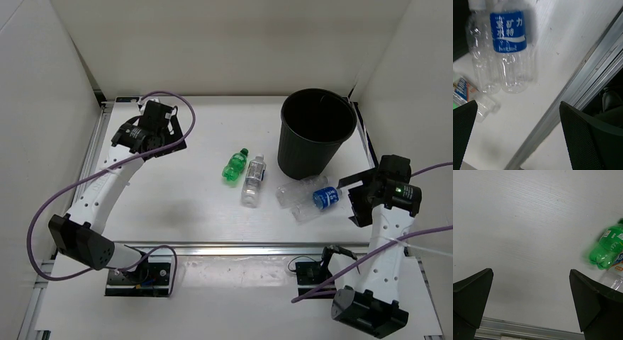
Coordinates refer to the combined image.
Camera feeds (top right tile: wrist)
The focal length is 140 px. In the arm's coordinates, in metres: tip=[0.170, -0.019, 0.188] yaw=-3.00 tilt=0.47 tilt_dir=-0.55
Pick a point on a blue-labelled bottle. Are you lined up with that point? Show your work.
Blue-labelled bottle: at (509, 46)
Where the gripper would land: (552, 50)
Gap right in the image ≈ -0.068 m
Gap up in the image ≈ 0.017 m
Image right, in the arm's axes = (cos(yaw), sin(yaw)) = (cos(-3.00), sin(-3.00)) = (-0.990, -0.141)
Image up, in the arm's axes = (-sin(yaw), cos(yaw)) = (0.141, -0.990)
Move = gap right · image right + gap up · image up = -0.068 · (-0.990, -0.141) + 0.017 · (0.141, -0.990) = (0.070, -0.007) m
New position = tip + move = (0.170, -0.019) + (0.070, -0.007) = (0.240, -0.026) m
Length of the move = √(0.070² + (-0.007)²) = 0.070 m
Lined up (within 0.02 m)? 0.070 ≥ 0.02, so no
